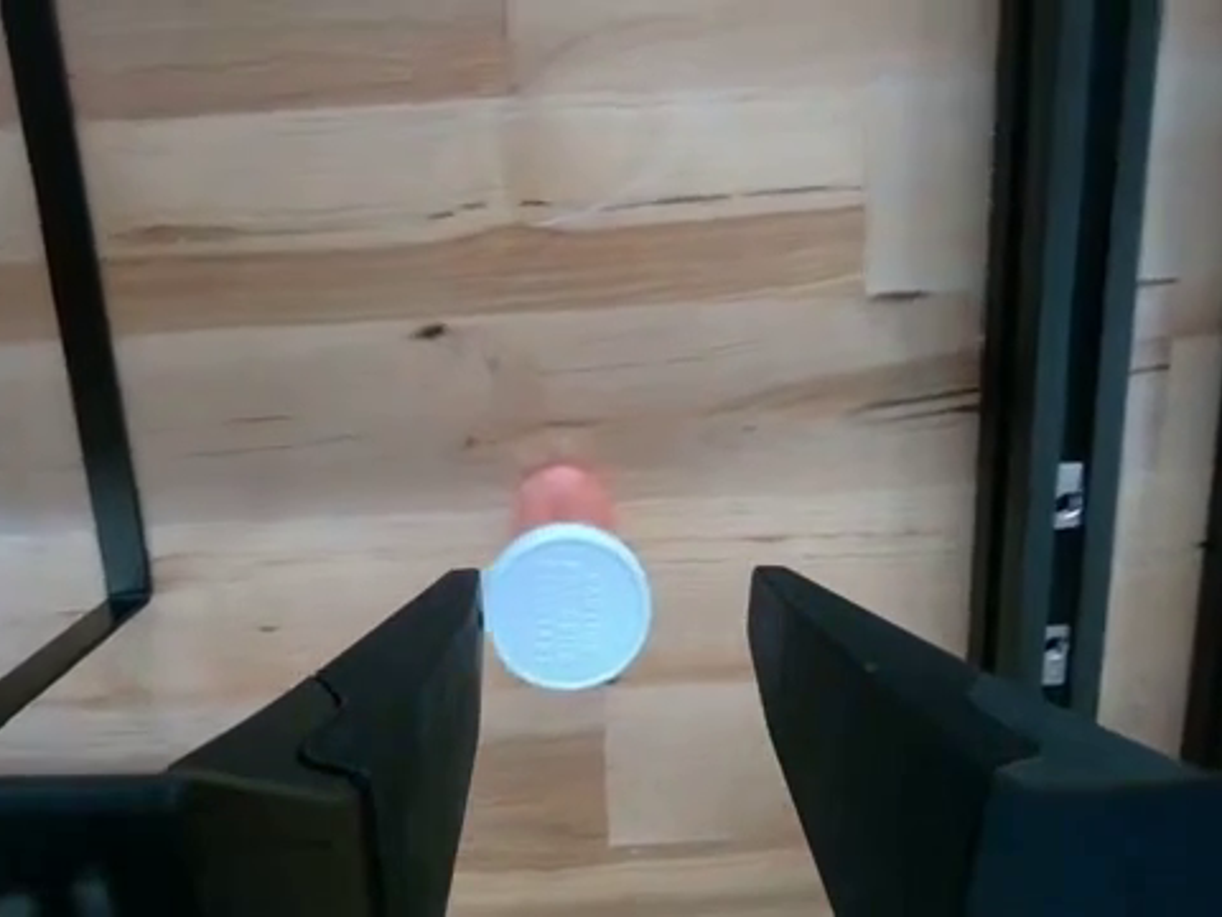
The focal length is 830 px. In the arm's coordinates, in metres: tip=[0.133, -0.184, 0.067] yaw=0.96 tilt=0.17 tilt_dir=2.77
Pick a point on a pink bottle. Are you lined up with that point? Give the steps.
Pink bottle: pixel (568, 594)
Going straight down, the gripper lands at: (626, 566)
Gap right in the image ≈ -0.009 m
Gap up in the image ≈ -0.004 m
Image right, in the arm's axes = (cos(yaw), sin(yaw)) = (cos(0.96), sin(0.96)) = (0.574, 0.819)
Image up, in the arm's axes = (-sin(yaw), cos(yaw)) = (-0.819, 0.574)
Move = gap right × image right + gap up × image up = -0.009 × (0.574, 0.819) + (-0.004) × (-0.819, 0.574) = (-0.002, -0.010) m
Goal = tip + move = (0.133, -0.184) + (-0.002, -0.010) = (0.131, -0.194) m
Distance to move = √((-0.002)² + (-0.010)²) = 0.010 m
Lined up (within 0.02 m)? 0.010 < 0.02, so yes
